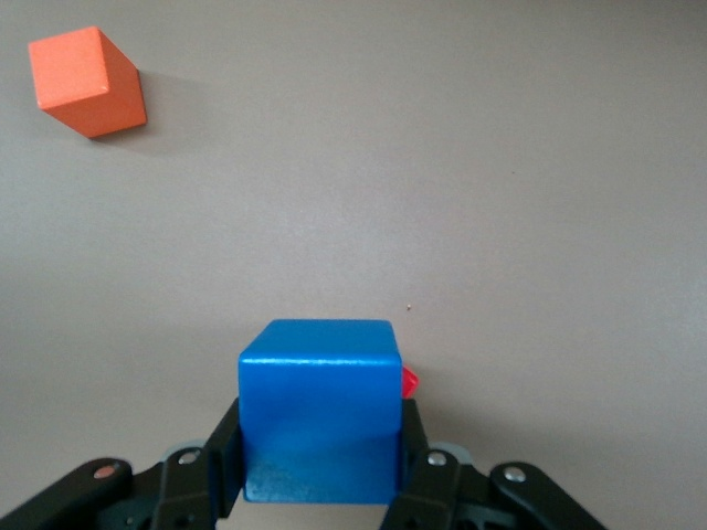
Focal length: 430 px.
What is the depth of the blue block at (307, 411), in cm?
12.9
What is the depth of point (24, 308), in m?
0.318
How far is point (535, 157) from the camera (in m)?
0.312
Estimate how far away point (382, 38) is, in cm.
33.0
